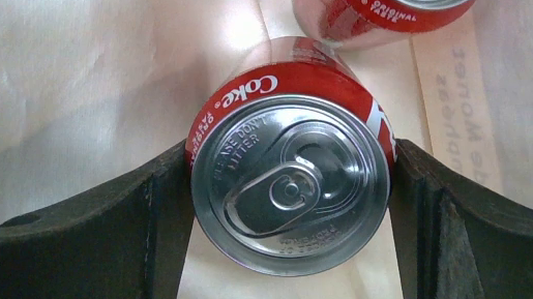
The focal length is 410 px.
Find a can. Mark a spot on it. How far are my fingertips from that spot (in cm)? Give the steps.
Where the fingertips would meet: at (296, 146), depth ≈ 14.9 cm
Can: at (291, 147), depth ≈ 10.8 cm
Forward = object depth - fingertip depth = 10.8 - 14.9 = -4.1 cm
Right of the fingertips ≈ 0.1 cm
Down from the fingertips ≈ -0.4 cm
Straight-line distance = √(forward² + right² + down²) = √((-4.1)² + 0.1² + (-0.4)²) = 4.1 cm
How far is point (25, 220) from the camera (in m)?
0.07
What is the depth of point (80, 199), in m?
0.09
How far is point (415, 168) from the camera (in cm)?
11.4
